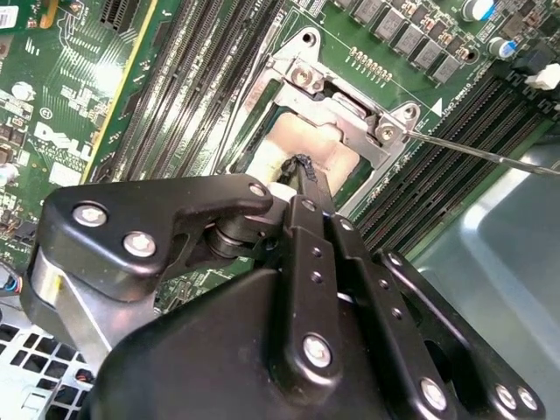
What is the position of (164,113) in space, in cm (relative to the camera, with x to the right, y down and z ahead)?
(-5.1, -4.2, 15.3)

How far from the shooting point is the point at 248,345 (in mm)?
68

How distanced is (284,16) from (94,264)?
0.12 m

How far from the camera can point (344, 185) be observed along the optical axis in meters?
0.17

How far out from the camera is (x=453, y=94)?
0.15 metres

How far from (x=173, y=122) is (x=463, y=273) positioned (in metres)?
0.16

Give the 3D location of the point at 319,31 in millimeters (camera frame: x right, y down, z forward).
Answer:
(17, -72, 140)

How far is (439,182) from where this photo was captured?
0.577ft

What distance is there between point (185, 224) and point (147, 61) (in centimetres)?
7.5

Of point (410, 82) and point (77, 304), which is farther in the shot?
point (410, 82)

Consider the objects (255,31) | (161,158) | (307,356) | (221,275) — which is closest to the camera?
(307,356)

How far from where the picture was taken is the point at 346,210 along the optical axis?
182 mm

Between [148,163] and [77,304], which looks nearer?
[77,304]

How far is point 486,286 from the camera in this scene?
0.16 meters

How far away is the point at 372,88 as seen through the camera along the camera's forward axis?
0.500 ft

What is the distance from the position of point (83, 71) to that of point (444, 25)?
15.1cm

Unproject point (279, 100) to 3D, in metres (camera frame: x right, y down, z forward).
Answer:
(0.000, -0.045, 0.146)

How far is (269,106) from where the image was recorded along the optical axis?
0.15 m

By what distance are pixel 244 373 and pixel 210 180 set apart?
0.06 meters

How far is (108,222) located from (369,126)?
12.4 cm

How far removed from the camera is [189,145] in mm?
162

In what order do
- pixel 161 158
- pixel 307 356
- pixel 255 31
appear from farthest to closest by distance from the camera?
pixel 161 158, pixel 255 31, pixel 307 356
